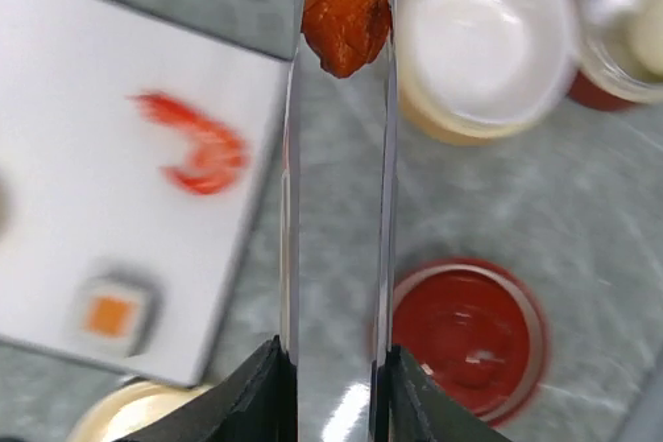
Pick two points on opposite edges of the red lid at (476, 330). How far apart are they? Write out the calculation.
Real size ≈ 11.3 cm
Opposite edges: (415, 271), (535, 388)
Size in the image = √((535 - 415)² + (388 - 271)²) = 168 px
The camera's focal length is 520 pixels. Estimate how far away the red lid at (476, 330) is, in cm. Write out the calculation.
Depth = focal length · real size / size in the image = 520 · 11.3 / 168 = 35.0 cm
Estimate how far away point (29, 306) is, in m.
0.308
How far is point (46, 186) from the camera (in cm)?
30.9
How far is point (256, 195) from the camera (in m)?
0.342
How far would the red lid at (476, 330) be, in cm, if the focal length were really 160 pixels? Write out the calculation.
Depth = focal length · real size / size in the image = 160 · 11.3 / 168 = 10.8 cm
